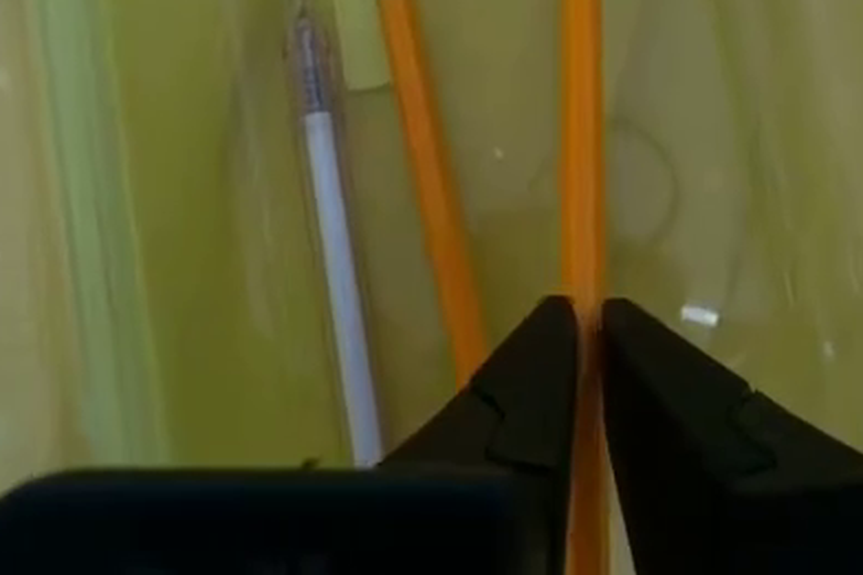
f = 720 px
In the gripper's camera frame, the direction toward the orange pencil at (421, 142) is up.
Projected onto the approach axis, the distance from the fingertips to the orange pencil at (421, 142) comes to 0.04 m.
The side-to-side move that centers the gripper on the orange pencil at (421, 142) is 0.03 m left.
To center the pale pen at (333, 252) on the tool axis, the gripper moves 0.05 m left and 0.00 m up.
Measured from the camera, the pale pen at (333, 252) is 0.14 m away.
